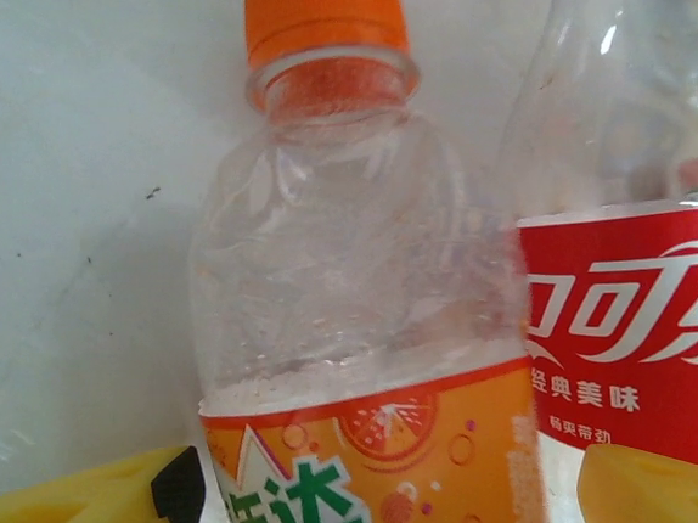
How do I reposition the tool tip sideways and up or down so it's aimed at the red label at [649, 354] in metres? Tell me briefly.

Slide 0.045m right and 0.026m up.

